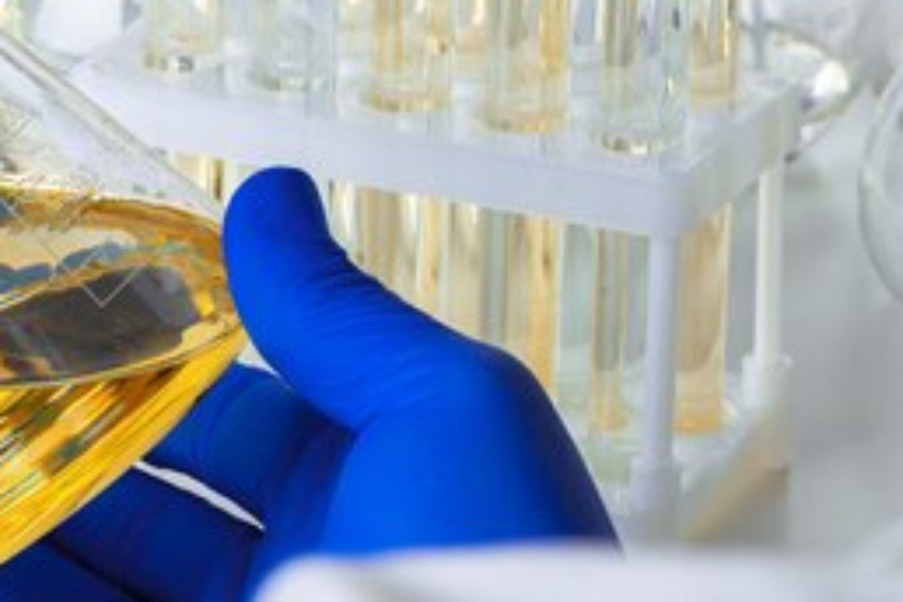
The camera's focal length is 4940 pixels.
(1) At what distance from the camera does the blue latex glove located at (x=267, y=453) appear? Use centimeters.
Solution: 81.9 centimeters
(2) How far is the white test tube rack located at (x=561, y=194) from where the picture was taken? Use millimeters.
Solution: 859 millimeters
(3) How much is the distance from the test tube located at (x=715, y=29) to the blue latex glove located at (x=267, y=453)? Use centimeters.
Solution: 12.3 centimeters
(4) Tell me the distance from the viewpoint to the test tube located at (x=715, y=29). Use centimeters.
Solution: 87.8 centimeters
